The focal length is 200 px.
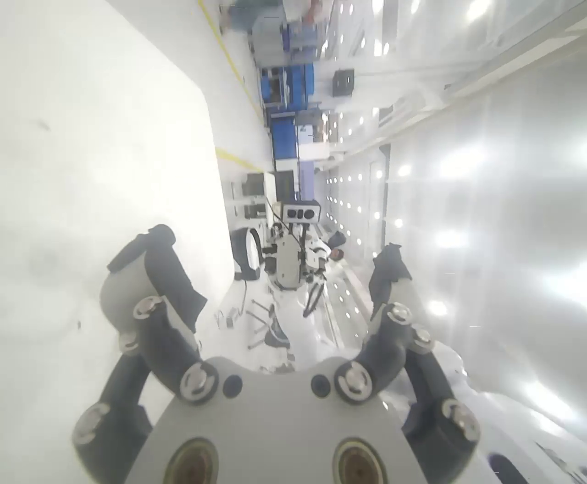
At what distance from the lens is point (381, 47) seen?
459.4 cm

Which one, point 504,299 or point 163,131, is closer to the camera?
point 163,131

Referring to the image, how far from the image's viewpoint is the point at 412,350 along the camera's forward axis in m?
0.075

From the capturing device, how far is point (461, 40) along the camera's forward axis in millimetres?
3595

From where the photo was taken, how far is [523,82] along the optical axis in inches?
119.49

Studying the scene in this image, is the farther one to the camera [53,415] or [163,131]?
[163,131]

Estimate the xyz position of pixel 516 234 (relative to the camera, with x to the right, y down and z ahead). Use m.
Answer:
(3.515, -0.090, 3.077)

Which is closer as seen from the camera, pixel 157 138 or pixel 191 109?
pixel 157 138

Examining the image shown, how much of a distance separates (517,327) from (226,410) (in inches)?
188.18

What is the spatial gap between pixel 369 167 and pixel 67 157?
7.145 metres

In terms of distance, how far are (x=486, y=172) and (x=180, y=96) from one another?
4.807m

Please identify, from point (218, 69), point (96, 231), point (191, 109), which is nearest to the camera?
point (96, 231)

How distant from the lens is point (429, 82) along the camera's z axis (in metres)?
4.238

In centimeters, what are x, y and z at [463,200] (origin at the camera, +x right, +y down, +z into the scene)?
(335.1, -73.1, 378.9)

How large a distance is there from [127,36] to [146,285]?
0.445 meters

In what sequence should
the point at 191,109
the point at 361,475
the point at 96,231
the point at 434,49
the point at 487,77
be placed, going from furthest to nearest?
1. the point at 434,49
2. the point at 487,77
3. the point at 191,109
4. the point at 96,231
5. the point at 361,475

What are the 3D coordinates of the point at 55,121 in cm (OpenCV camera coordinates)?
(-24.0, -12.5, 21.6)

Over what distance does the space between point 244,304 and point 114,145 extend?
296.5cm

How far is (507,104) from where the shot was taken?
3.202 meters

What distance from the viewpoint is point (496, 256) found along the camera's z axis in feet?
10.847

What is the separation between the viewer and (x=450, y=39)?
371.3 cm

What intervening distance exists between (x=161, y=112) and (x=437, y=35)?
592.9 centimetres

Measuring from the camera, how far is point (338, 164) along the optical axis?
679.3 centimetres
